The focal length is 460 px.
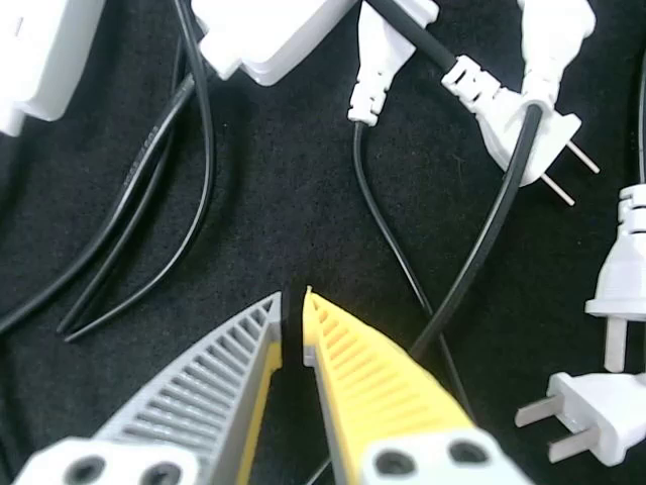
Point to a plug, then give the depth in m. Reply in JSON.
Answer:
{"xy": [508, 119], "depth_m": 0.124}

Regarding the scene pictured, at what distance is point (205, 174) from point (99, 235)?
0.03m

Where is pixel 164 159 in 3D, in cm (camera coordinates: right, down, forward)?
(-4.2, -2.2, 13.1)

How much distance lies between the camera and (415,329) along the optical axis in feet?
0.43

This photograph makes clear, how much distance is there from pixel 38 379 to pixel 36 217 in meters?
0.04

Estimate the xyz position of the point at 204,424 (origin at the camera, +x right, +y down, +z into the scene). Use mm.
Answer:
(-20, 34, 84)

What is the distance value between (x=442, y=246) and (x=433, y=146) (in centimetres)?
3.0

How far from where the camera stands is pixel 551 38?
0.405ft

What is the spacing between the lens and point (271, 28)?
0.12m

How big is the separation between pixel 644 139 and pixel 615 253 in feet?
0.12

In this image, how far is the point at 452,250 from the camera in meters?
0.13

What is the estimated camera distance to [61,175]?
0.436ft

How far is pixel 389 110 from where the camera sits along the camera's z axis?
0.450 feet

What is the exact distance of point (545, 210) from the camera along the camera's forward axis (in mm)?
136

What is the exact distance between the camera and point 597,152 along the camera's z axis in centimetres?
13.8

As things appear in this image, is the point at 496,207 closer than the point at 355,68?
Yes

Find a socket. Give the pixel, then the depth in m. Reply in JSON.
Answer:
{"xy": [273, 35], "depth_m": 0.121}
